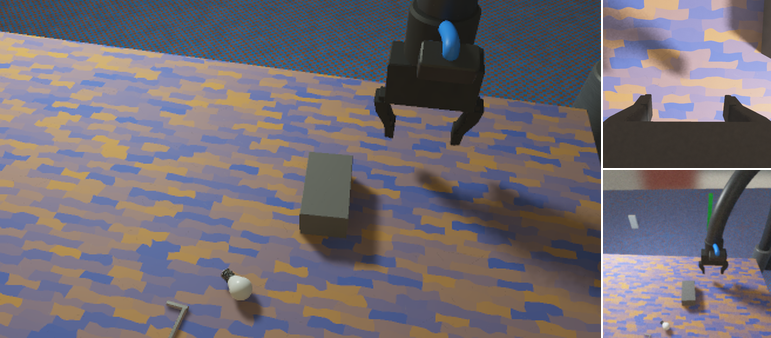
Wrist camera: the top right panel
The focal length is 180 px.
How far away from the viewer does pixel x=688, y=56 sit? ~203 mm.
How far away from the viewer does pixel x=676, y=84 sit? ~215 mm.
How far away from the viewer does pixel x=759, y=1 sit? ~181 mm.
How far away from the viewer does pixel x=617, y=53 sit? ~205 mm.
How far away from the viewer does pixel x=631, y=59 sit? ~207 mm.
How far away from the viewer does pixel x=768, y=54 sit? ~179 mm.
